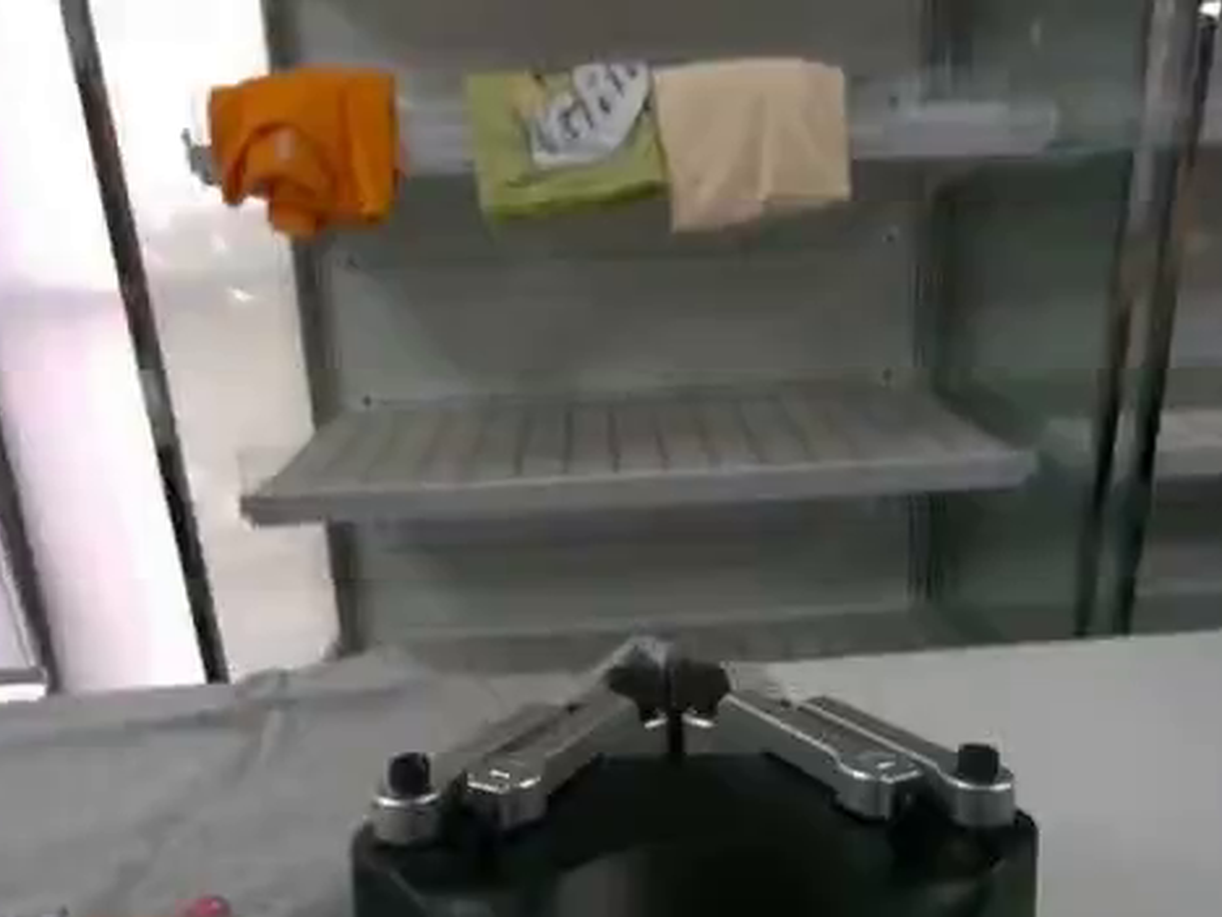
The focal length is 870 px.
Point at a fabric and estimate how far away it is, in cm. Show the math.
Position in the image: (753, 116)
Opposite edges: (665, 150), (847, 133)
Apparent size = √((847 - 665)² + (150 - 133)²) = 183 px
Actual size ≈ 18.8 cm
Distance = focal length · actual size / apparent size = 870 · 18.8 / 183 = 89.4 cm
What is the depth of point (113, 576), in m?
1.65
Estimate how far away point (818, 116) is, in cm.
87.6
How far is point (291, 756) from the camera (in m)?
0.39
